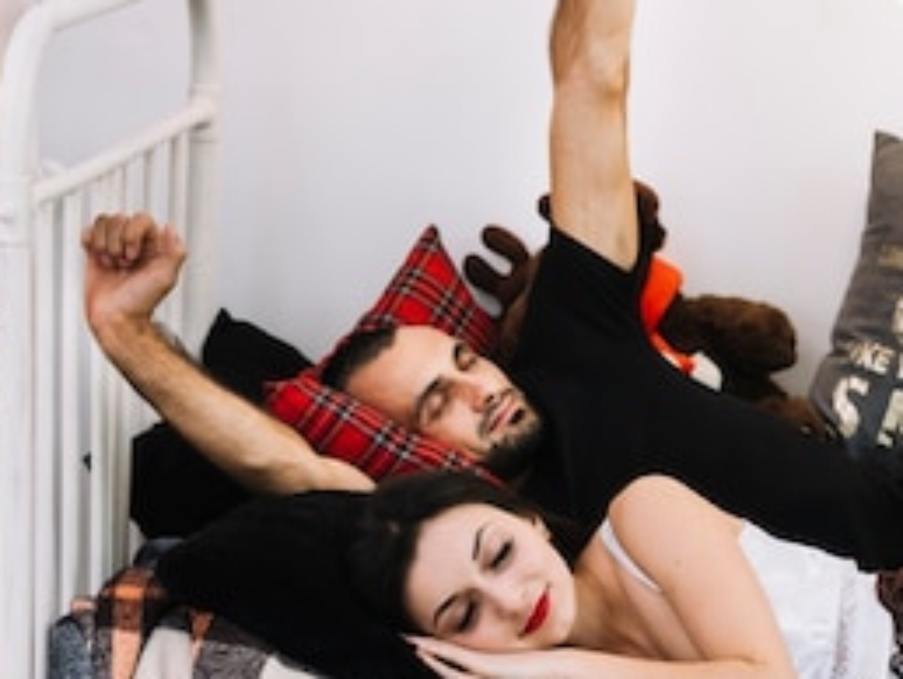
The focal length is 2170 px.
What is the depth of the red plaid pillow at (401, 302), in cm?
234.0
